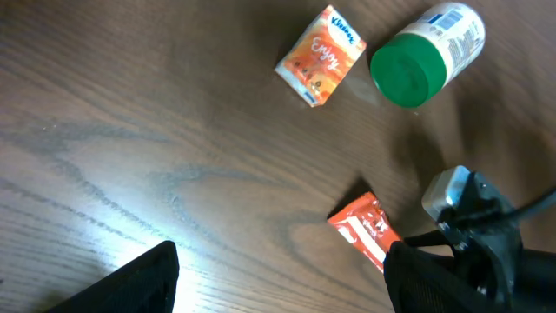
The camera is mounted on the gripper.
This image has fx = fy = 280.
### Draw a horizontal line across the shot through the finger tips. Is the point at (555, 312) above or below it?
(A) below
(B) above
A

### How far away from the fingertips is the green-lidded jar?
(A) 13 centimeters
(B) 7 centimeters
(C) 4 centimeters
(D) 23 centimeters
D

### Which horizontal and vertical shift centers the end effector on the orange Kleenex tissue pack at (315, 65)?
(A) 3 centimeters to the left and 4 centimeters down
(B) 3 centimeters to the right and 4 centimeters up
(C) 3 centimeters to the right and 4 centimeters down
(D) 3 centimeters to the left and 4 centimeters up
B

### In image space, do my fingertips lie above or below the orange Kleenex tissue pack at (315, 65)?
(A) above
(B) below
B

